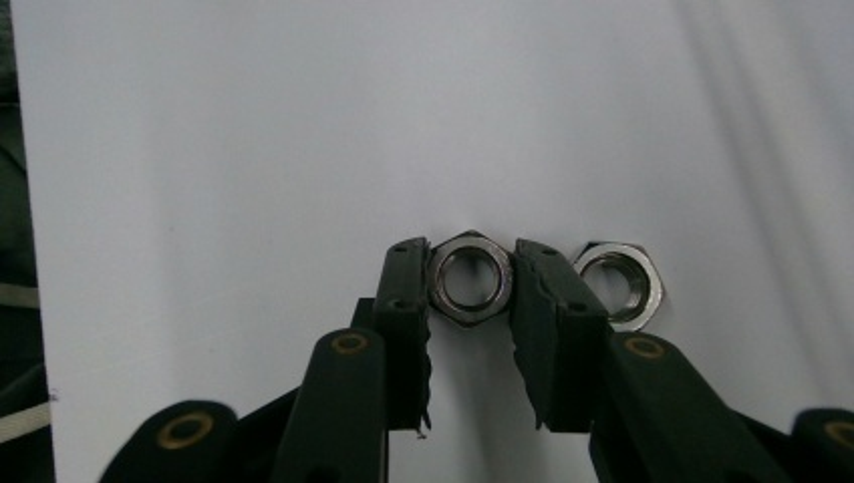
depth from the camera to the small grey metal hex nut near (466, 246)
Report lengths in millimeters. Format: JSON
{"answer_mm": 89}
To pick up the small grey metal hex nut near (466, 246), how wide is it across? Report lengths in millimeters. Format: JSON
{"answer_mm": 18}
